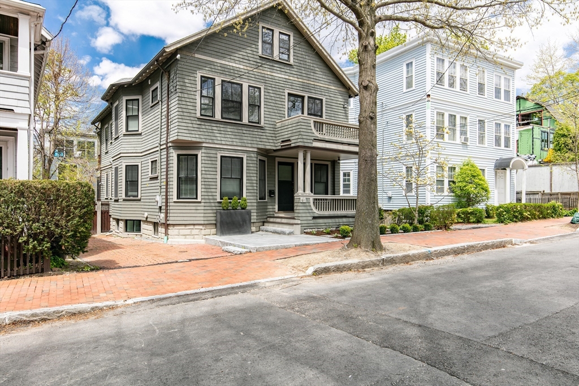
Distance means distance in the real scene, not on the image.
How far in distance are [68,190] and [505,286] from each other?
8.74 m

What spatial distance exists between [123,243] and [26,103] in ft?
20.4

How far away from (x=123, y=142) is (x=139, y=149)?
40.7 inches

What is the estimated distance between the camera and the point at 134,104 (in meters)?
17.8

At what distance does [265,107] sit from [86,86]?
1514 cm

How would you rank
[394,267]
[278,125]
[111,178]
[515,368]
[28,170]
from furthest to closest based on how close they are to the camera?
[111,178]
[278,125]
[28,170]
[394,267]
[515,368]

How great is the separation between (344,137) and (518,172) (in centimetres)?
1987

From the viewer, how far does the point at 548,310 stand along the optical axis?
17.0 feet

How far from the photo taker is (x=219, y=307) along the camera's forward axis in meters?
5.60

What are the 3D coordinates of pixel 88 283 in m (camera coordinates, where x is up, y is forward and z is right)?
(-1.72, 6.94, -3.79)

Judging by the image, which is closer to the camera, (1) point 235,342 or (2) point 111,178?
(1) point 235,342

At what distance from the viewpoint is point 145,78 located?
16781mm

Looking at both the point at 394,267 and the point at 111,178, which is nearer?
the point at 394,267

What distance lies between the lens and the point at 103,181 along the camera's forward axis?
23406 millimetres

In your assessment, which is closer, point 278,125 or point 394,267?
point 394,267

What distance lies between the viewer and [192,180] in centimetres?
1467

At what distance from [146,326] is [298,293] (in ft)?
8.40

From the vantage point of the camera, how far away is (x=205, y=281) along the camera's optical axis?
7.17m

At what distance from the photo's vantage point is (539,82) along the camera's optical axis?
23438mm

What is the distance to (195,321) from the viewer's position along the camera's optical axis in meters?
4.96

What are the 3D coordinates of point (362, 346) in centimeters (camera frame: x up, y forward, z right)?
(-166, 398, 79)

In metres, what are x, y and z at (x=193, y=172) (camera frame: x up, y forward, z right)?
(0.81, 14.69, -3.84)

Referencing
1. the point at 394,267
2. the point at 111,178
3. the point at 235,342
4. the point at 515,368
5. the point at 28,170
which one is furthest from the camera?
the point at 111,178
